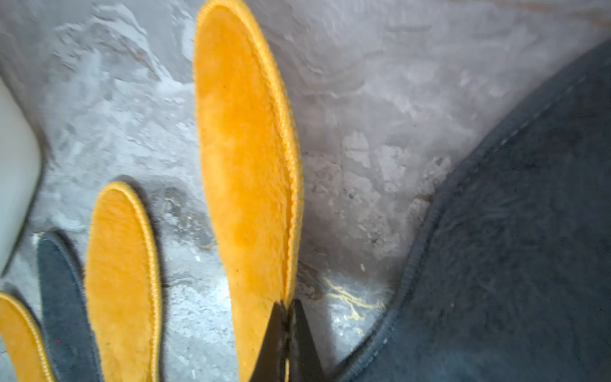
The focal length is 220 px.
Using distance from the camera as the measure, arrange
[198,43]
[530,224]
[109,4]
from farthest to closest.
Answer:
[109,4]
[198,43]
[530,224]

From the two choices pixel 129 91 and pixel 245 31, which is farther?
pixel 129 91

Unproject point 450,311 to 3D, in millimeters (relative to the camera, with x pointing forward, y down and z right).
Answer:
(98, 47, 60)

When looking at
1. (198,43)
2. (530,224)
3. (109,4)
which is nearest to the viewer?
(530,224)

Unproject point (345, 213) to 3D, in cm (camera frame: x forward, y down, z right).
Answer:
(11.4, 1.0, 1.9)

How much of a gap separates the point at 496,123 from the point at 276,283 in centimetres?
10.9

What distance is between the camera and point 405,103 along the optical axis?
0.333 feet

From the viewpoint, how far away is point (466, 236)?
3.68 inches

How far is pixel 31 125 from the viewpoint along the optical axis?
188 millimetres

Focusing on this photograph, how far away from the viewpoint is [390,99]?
103mm

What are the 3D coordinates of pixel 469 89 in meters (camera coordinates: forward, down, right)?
(0.094, -0.038, 0.066)

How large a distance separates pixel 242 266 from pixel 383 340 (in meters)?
0.08

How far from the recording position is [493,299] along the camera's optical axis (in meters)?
0.09

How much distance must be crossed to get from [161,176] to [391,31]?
0.513ft

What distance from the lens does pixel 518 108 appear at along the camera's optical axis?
3.43 inches

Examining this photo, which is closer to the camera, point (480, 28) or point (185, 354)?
point (480, 28)

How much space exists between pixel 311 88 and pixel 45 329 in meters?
0.32

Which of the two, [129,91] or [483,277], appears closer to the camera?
[483,277]

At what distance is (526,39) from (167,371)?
271mm

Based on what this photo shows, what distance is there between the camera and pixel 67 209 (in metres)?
0.18

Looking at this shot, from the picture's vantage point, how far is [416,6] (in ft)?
0.32

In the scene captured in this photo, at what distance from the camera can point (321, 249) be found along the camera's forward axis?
0.12m

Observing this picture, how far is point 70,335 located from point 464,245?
30.9 centimetres
